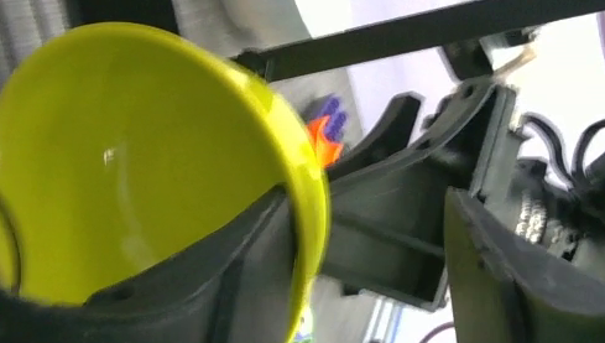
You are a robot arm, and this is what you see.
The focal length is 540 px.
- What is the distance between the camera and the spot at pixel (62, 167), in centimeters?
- Estimated at 17.8 centimeters.
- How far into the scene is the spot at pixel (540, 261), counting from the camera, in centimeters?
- Looks like 8.8 centimeters.
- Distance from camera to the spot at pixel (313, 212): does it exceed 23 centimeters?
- no
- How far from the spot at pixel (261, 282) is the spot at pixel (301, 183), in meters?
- ~0.037 meters
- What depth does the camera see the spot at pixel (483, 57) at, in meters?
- About 0.258 meters from the camera.
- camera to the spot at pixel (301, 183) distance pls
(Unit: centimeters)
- I'd say 13.8 centimeters.
